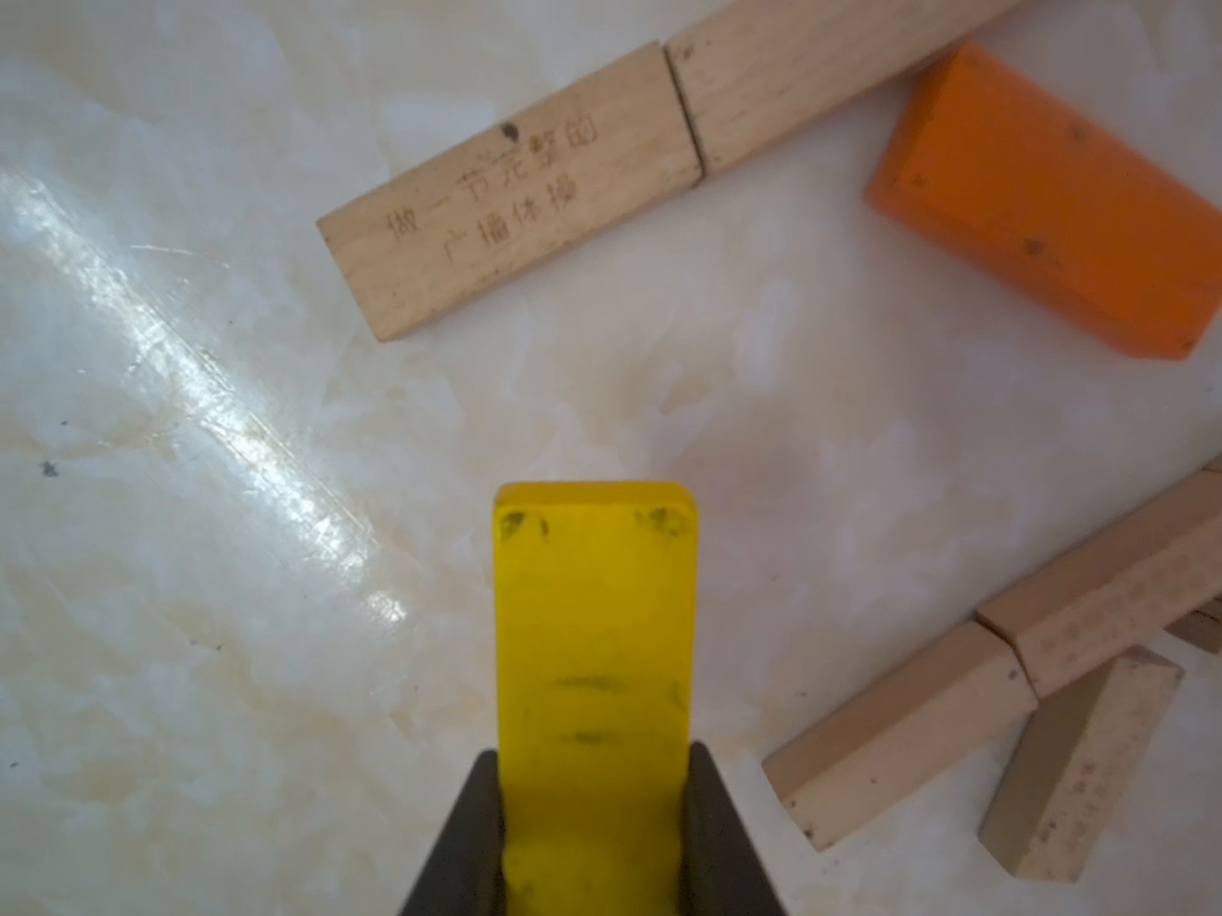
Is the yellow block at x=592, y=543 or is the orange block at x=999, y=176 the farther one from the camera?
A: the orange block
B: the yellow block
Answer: A: the orange block
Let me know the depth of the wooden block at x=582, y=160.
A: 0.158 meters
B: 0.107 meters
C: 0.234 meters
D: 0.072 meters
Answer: B: 0.107 meters
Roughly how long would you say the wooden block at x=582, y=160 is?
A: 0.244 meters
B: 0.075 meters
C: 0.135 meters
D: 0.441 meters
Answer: B: 0.075 meters
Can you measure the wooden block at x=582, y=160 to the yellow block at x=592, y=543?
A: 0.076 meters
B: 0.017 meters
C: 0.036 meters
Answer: A: 0.076 meters
